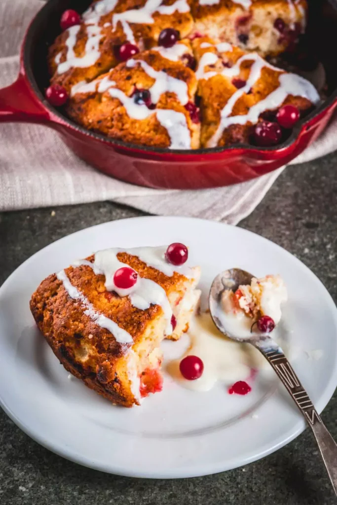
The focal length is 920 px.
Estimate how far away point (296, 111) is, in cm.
61.7
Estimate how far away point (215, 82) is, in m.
0.640
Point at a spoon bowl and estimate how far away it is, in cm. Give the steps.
Position in the image: (215, 299)
Opposite edges: (227, 336), (228, 270)
Span in pixels = sqrt((228 - 227)^2 + (336 - 270)^2) = 66 px
True span ≈ 3.8 cm
Depth = focal length * true span / span in pixels = 920 * 3.8 / 66 = 53.0 cm
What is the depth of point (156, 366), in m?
0.496
